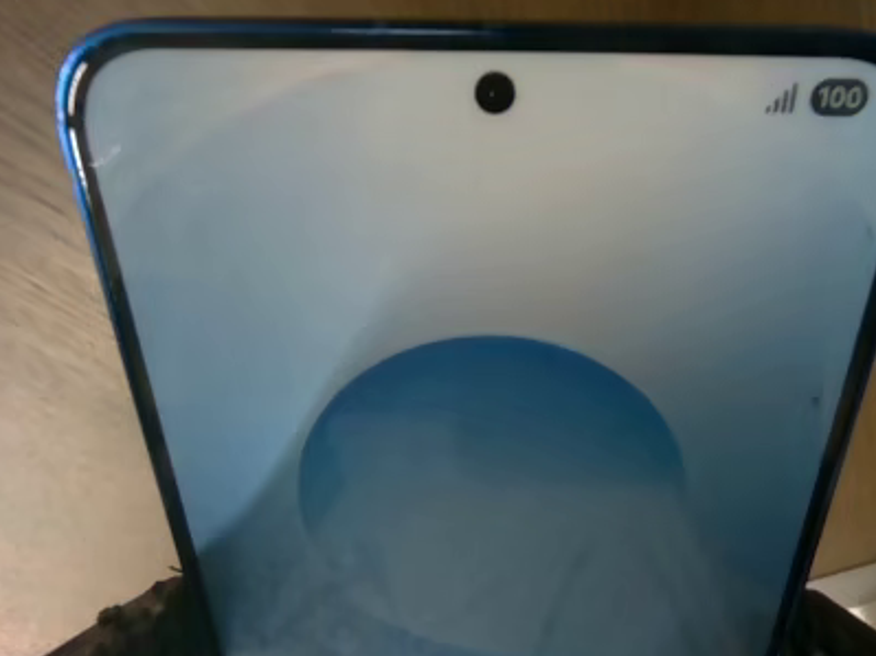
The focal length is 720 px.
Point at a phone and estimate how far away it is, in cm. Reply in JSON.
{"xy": [499, 251], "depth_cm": 6.5}
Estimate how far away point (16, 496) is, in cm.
23.9
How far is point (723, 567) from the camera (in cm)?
8.2
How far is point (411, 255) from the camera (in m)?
0.07
